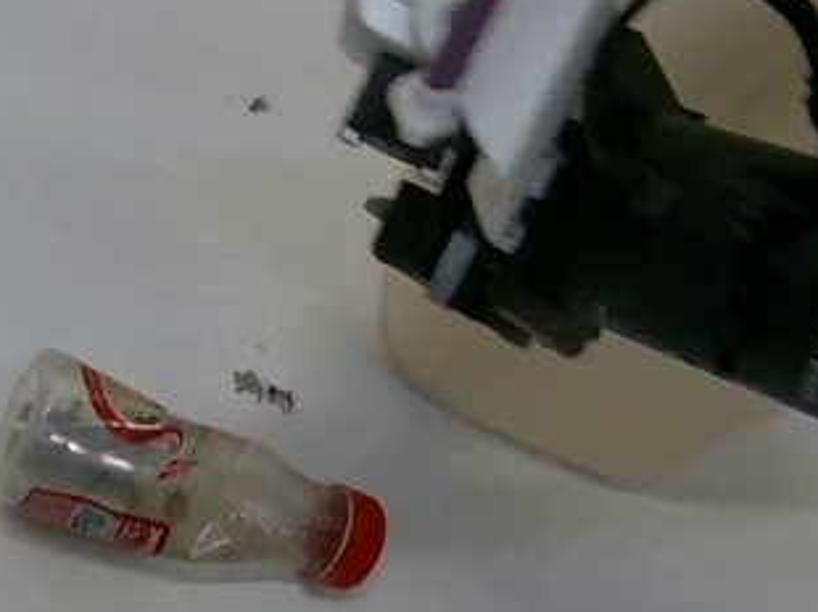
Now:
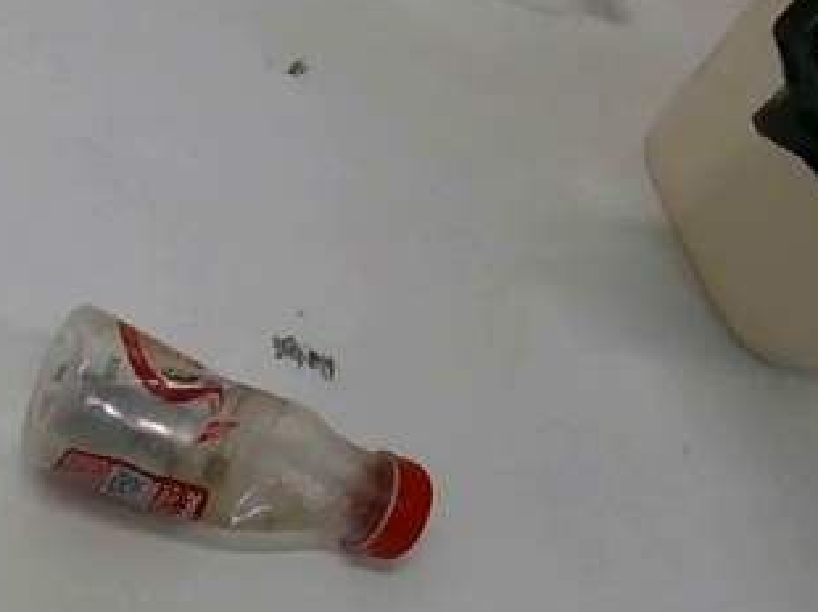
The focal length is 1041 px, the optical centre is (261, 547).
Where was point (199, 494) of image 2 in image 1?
[160, 529]
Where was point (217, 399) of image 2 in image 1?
[177, 439]
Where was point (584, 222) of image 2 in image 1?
hidden
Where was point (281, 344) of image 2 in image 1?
[241, 378]
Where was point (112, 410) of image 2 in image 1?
[76, 447]
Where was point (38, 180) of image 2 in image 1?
[3, 220]
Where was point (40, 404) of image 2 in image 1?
[6, 442]
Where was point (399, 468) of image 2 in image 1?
[353, 500]
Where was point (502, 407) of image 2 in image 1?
[456, 437]
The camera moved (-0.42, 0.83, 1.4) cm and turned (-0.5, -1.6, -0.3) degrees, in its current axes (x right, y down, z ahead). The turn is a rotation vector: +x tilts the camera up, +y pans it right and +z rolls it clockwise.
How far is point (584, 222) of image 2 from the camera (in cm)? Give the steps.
In image 1: hidden, so can't triangulate
Depth ≈ 54.4 cm
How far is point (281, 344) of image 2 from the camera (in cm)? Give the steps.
In image 1: (241, 378)
Lens distortion: small
Without the rotation = (241, 378) rotated by (0.5, 1.6, 0.3) degrees = (271, 369)
Shift in y = 369 − 344 = 25 px
Pixels from centre = 369 − 547 = -178 px
Depth = (focal length × move down − pixels from centre × move ahead) / shift = (1041 × 0.83 − (-178) × 1.4) / 25 = (864.03 − (-249.2)) / 25 = 1113.23 / 25 = 44.5 cm
